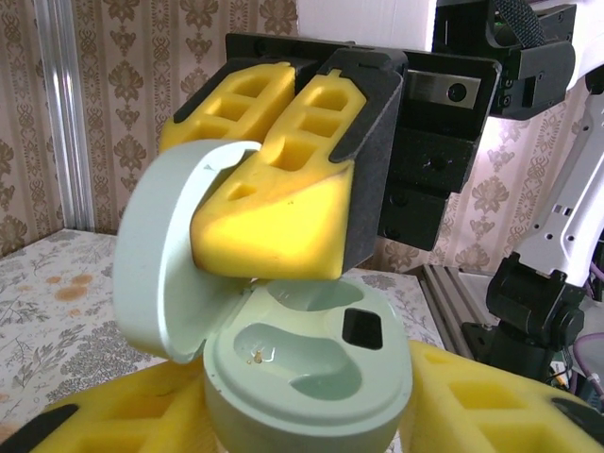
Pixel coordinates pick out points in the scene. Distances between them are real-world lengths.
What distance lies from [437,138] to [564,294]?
33.2 centimetres

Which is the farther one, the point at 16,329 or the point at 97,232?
the point at 97,232

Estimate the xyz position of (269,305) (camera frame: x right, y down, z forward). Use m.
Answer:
(-0.008, 0.017, 0.082)

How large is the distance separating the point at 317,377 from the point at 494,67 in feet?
0.348

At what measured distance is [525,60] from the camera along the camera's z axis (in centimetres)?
18.9

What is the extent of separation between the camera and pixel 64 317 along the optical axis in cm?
47.3

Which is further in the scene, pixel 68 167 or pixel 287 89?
pixel 68 167

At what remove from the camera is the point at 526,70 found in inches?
7.50

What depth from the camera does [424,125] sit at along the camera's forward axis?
0.433 ft

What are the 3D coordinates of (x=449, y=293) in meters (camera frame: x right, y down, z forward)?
(0.250, 0.114, 0.635)

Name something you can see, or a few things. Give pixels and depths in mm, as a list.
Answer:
- charging case (311, 377): 69 mm

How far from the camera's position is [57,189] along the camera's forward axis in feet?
2.389

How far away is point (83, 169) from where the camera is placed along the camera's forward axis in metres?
0.742

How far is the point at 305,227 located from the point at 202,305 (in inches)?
1.09

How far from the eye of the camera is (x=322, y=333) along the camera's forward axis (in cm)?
7.4

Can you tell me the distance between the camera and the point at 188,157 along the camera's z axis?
65mm

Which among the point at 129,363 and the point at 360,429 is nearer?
the point at 360,429

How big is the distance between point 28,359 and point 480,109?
49.4cm
